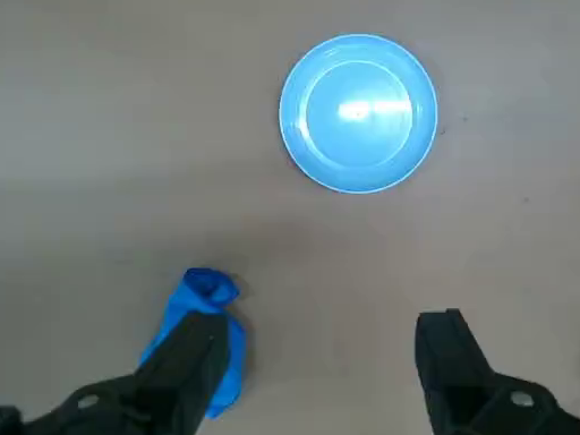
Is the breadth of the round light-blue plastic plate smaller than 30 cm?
yes
